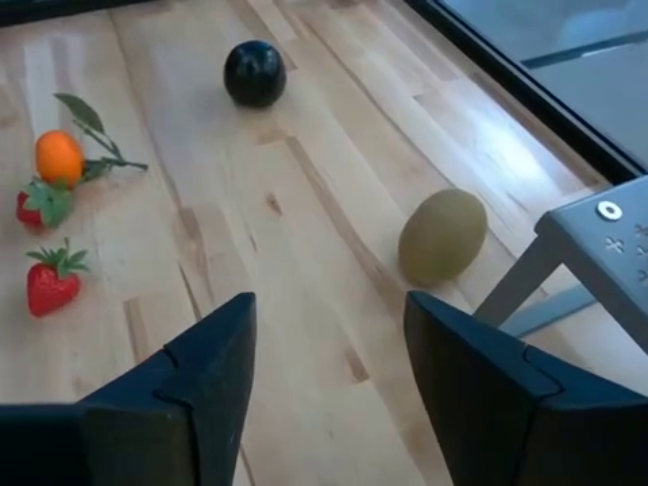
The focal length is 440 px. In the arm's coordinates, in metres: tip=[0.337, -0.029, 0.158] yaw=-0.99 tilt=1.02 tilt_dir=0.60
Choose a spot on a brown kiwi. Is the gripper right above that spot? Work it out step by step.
Brown kiwi: at (443, 234)
Going straight down, the gripper lands at: (328, 461)
Gap right in the picture ~ 0.079 m
Gap up in the picture ~ 0.125 m
Picture right, in the arm's axes = (cos(yaw), sin(yaw)) = (cos(-0.99), sin(-0.99)) = (0.549, -0.836)
Picture up, in the arm's axes = (-sin(yaw), cos(yaw)) = (0.836, 0.549)
Move = gap right * picture right + gap up * picture up = 0.079 * (0.549, -0.836) + 0.125 * (0.836, 0.549) = (0.148, 0.003) m
Goal = tip + move = (0.337, -0.029) + (0.148, 0.003) = (0.485, -0.026) m
Length of the move = sqrt(0.148**2 + 0.003**2) = 0.148 m
Lined up (within 0.02 m)? 0.148 >= 0.02, so no
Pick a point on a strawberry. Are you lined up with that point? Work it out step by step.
Strawberry: at (53, 281)
Going straight down, the gripper lands at: (328, 461)
Gap right in the picture ~ -0.171 m
Gap up in the picture ~ 0.097 m
Picture right, in the arm's axes = (cos(yaw), sin(yaw)) = (cos(-0.99), sin(-0.99)) = (0.549, -0.836)
Picture up, in the arm's axes = (-sin(yaw), cos(yaw)) = (0.836, 0.549)
Move = gap right * picture right + gap up * picture up = -0.171 * (0.549, -0.836) + 0.097 * (0.836, 0.549) = (-0.013, 0.196) m
Goal = tip + move = (0.337, -0.029) + (-0.013, 0.196) = (0.324, 0.167) m
Length of the move = sqrt((-0.013)**2 + 0.196**2) = 0.196 m
Lined up (within 0.02 m)? 0.196 >= 0.02, so no
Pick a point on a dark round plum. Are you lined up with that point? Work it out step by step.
Dark round plum: at (254, 69)
Going straight down, the gripper lands at: (328, 461)
Gap right in the picture ~ -0.054 m
Gap up in the picture ~ 0.308 m
Picture right, in the arm's axes = (cos(yaw), sin(yaw)) = (cos(-0.99), sin(-0.99)) = (0.549, -0.836)
Picture up, in the arm's axes = (-sin(yaw), cos(yaw)) = (0.836, 0.549)
Move = gap right * picture right + gap up * picture up = -0.054 * (0.549, -0.836) + 0.308 * (0.836, 0.549) = (0.228, 0.214) m
Goal = tip + move = (0.337, -0.029) + (0.228, 0.214) = (0.565, 0.185) m
Length of the move = sqrt(0.228**2 + 0.214**2) = 0.313 m
Lined up (within 0.02 m)? 0.313 >= 0.02, so no
